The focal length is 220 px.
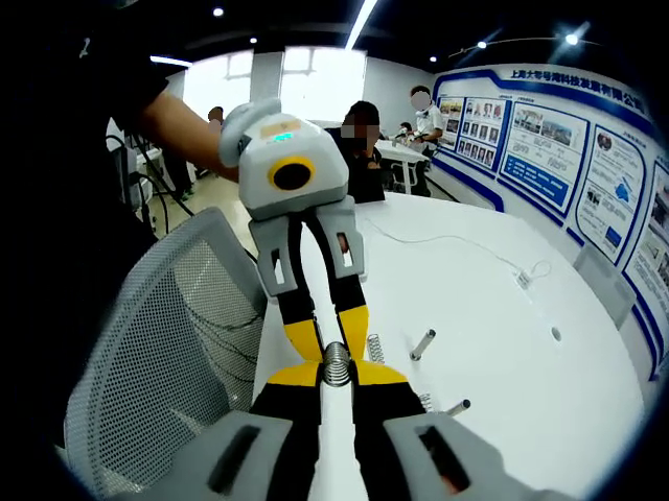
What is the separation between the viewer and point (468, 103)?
2.407 metres

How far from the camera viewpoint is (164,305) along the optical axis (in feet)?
0.600

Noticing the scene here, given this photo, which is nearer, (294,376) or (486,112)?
(294,376)

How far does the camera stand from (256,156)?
0.349ft

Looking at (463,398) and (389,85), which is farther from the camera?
(389,85)

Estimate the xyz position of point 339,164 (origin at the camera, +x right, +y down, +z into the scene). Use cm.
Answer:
(0.0, -6.0, 13.1)

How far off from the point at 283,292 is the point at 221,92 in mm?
5149

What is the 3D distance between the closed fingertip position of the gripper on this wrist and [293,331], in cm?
4.2

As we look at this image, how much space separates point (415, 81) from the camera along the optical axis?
3.286 meters

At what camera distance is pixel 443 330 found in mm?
311

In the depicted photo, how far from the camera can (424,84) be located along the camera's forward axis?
3.292 metres

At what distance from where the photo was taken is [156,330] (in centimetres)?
16.2

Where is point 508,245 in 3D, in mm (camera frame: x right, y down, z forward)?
(583, -44, 589)

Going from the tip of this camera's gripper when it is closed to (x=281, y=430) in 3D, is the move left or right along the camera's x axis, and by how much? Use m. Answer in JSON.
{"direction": "left", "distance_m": 0.021}

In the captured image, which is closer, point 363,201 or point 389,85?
point 363,201

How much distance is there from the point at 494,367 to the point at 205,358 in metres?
0.418

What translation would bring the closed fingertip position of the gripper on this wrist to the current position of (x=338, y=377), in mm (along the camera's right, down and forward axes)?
(-4, 3, -18)

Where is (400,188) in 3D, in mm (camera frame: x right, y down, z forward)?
(730, -822, 2414)

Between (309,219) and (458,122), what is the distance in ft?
13.392

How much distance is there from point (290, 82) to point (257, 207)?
478.3 centimetres

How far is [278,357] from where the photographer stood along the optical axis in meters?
0.255

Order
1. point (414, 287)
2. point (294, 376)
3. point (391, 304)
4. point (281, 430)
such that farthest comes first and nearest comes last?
point (414, 287) → point (391, 304) → point (294, 376) → point (281, 430)

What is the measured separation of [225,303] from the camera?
284 mm

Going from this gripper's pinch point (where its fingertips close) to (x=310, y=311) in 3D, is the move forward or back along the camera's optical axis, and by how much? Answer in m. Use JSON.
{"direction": "forward", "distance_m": 0.024}

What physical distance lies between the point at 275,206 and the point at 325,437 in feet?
0.765

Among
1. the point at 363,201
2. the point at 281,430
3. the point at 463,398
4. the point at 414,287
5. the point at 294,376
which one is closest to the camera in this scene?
the point at 281,430

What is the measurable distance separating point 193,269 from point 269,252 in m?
0.154
